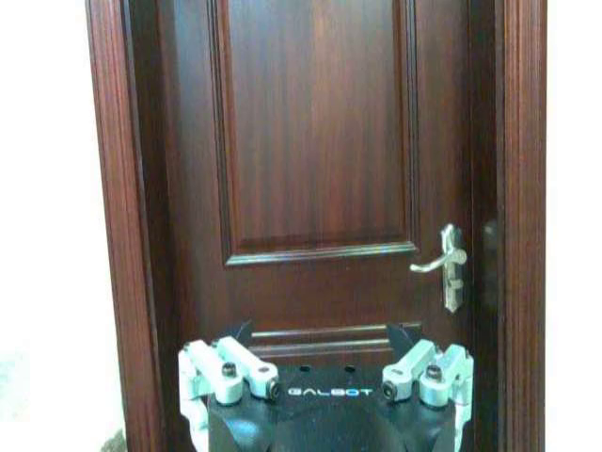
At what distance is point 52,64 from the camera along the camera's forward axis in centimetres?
60.1

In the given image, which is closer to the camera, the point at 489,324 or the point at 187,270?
the point at 489,324

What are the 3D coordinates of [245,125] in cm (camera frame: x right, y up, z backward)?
(-13.8, 17.1, -68.2)

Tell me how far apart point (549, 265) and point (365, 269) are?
34.5 cm

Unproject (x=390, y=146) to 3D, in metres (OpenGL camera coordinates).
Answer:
(0.184, 0.134, -0.671)

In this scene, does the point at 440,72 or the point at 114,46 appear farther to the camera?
the point at 440,72

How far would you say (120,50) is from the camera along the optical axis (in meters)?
0.575

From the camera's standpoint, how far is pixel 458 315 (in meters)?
0.678

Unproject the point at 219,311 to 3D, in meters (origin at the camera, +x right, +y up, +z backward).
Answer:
(-0.200, -0.143, -0.701)

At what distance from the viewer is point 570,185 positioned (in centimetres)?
56.6

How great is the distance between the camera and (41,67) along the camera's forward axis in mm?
602

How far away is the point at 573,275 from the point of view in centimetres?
57.3

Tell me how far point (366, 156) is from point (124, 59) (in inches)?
19.78

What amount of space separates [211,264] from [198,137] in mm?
216

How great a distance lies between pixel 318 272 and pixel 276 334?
145 millimetres

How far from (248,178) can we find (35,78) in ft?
1.442

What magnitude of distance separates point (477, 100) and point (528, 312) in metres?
0.323

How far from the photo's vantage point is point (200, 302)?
70.0 cm

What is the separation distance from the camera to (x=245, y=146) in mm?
685

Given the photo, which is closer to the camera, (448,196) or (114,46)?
(114,46)

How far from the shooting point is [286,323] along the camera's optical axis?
2.285ft
